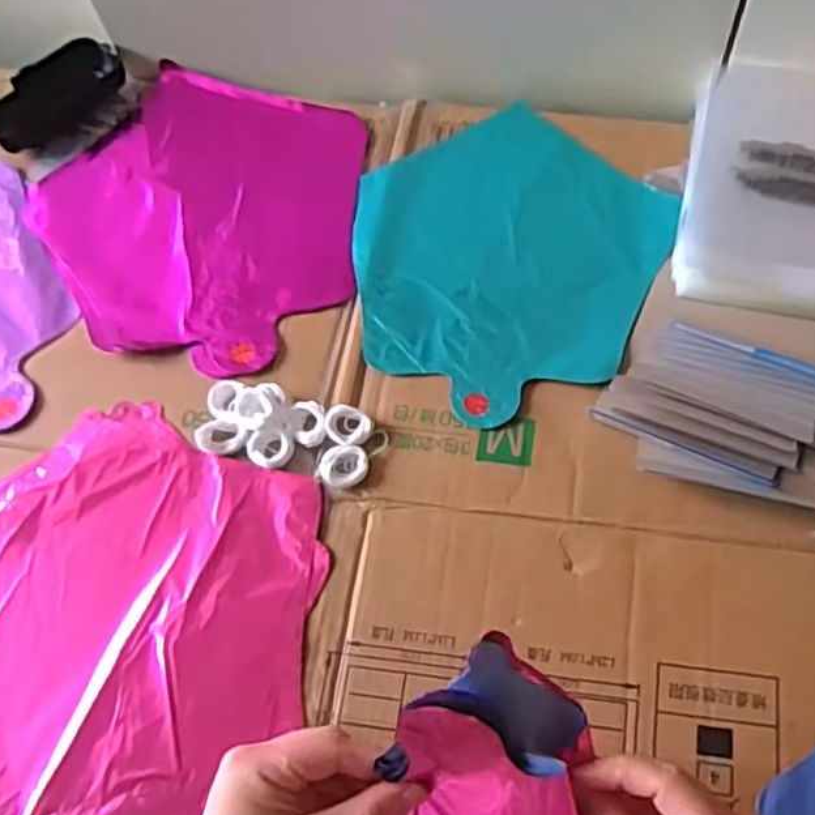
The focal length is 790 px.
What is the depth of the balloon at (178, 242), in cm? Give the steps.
Opposite edges: (27, 210), (355, 210)
Physical size ≈ 23.3 cm
Size in pixels = 355 - 27 = 328 px
Depth = focal length * physical size / size in pixels = 790 * 23.3 / 328 = 56.1 cm
